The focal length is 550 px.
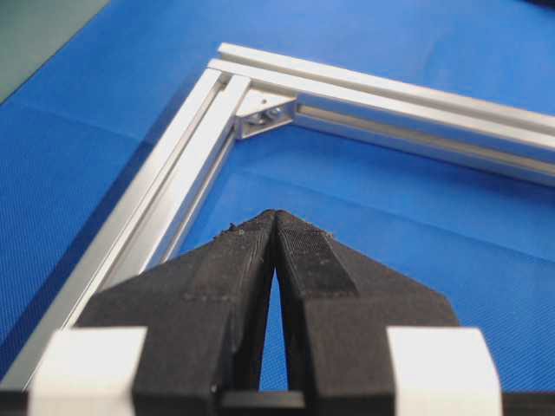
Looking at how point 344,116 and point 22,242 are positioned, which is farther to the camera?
point 344,116

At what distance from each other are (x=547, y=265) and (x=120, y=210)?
0.702ft

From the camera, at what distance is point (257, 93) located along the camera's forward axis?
0.33 m

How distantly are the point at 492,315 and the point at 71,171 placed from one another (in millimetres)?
231

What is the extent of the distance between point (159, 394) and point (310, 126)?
28.5 cm

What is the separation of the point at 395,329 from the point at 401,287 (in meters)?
0.01

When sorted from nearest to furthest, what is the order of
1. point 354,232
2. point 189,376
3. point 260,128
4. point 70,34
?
point 189,376, point 354,232, point 260,128, point 70,34

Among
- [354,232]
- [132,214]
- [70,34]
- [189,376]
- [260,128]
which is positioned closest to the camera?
[189,376]

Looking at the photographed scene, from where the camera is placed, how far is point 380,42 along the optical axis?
1.325ft

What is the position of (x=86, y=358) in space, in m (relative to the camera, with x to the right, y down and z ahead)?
(-0.022, 0.019, 0.067)

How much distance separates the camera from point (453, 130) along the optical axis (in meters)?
0.31

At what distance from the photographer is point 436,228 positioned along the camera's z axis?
0.958ft

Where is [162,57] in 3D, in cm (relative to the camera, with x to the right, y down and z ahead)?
(-7.2, -10.1, 37.8)

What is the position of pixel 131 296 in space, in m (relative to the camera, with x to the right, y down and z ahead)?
(-0.020, 0.013, 0.079)

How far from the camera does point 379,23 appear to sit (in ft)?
1.38

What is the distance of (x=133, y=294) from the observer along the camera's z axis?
0.08m

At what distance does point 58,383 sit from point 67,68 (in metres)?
0.34

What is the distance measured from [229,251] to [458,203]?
22.8 centimetres

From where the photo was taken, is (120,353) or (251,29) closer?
(120,353)

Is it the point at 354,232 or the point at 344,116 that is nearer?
the point at 354,232

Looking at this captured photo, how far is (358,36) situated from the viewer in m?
0.41

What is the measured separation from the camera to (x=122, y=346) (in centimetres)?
6.9

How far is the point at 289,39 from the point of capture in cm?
40.1
